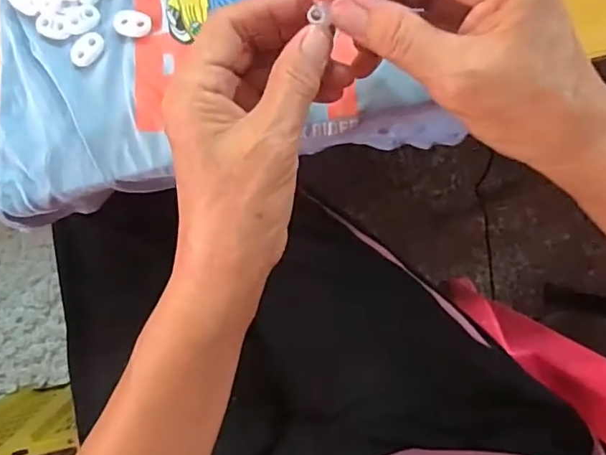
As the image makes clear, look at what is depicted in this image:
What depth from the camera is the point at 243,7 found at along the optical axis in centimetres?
23.0

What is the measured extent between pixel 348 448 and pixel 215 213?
28.2 cm

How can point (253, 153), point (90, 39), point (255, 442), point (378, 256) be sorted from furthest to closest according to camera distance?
point (378, 256)
point (255, 442)
point (90, 39)
point (253, 153)

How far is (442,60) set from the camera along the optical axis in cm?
22.4

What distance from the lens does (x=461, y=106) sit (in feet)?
0.753

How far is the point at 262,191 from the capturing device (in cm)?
22.2

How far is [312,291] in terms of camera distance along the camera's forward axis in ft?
1.557

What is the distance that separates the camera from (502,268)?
0.838 meters

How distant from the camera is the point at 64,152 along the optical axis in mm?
308

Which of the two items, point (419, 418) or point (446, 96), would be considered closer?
point (446, 96)

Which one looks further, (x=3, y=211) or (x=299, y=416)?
(x=299, y=416)

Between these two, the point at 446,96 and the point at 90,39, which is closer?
the point at 446,96

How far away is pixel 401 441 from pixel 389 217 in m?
0.464

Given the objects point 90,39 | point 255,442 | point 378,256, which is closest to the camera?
point 90,39

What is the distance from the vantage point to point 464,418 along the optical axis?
0.444 m

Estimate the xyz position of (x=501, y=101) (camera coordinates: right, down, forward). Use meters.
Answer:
(0.080, -0.052, 0.225)

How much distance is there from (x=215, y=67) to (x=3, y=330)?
28.90 inches

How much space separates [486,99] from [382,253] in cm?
27.0

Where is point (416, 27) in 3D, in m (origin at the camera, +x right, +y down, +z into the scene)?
(0.047, -0.085, 0.224)

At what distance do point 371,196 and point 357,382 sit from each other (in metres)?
0.451

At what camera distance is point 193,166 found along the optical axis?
0.229 meters

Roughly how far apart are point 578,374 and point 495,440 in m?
0.079

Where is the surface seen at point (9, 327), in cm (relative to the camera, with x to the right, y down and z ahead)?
(-44.9, 15.3, 79.0)
